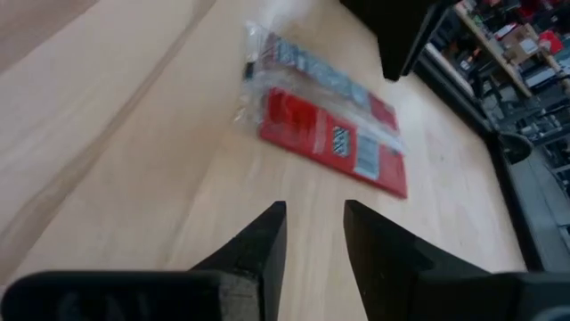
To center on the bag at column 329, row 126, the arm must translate right.
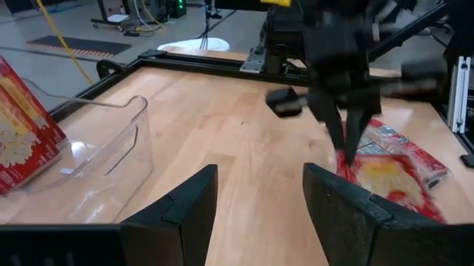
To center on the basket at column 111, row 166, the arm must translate left.
